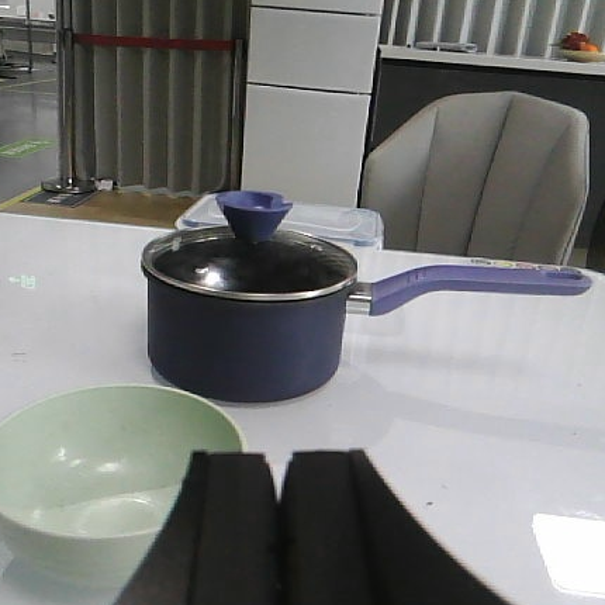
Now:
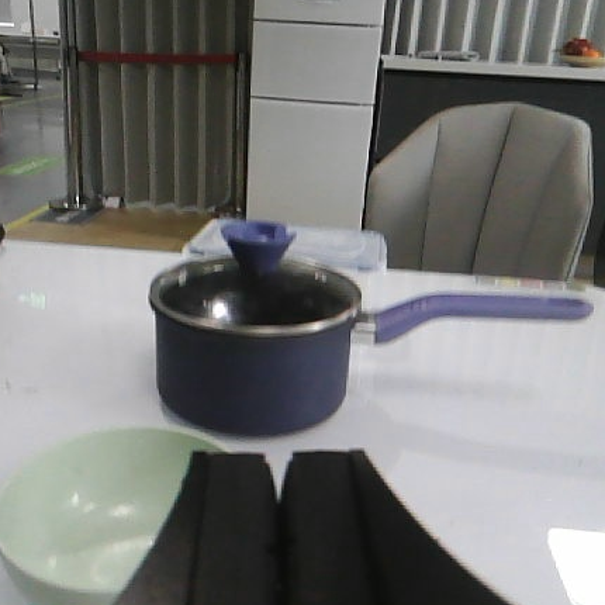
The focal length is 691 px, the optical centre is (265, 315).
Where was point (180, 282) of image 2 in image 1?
[174, 248]
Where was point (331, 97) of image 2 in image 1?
[328, 85]
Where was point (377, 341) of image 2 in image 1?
[372, 314]
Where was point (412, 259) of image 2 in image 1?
[407, 242]
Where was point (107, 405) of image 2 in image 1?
[97, 371]
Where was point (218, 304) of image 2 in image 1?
[212, 271]
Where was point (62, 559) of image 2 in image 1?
[47, 512]
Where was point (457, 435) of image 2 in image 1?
[450, 406]
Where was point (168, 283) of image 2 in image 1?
[160, 249]
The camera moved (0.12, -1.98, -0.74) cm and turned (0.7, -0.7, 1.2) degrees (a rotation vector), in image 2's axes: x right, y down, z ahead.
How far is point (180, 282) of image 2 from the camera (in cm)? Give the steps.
Same point in image 1: (174, 248)
Lens distortion: small
With the camera's turn undone = (174, 248) rotated by (-0.7, 0.7, -1.2) degrees = (181, 258)
Shift in y = 258 − 282 = -24 px
Pixels from centre = 258 − 315 = -57 px
Depth = (focal length × move down − pixels from centre × move ahead) ÷ shift = (691 × (-1.98) − (-57) × (-0.74)) ÷ (-24) = (-1368.18 − 42.18) ÷ (-24) = -1410.36 ÷ (-24) = 58.8 cm
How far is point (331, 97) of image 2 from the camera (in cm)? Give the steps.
Same point in image 1: (328, 85)
Lens distortion: small
With the camera's turn undone = (328, 85) rotated by (-0.7, 0.7, -1.2) degrees = (332, 93)
Shift in y = 93 − 97 = -4 px, too small to triangulate
Depth by eye ≈ 323.9 cm
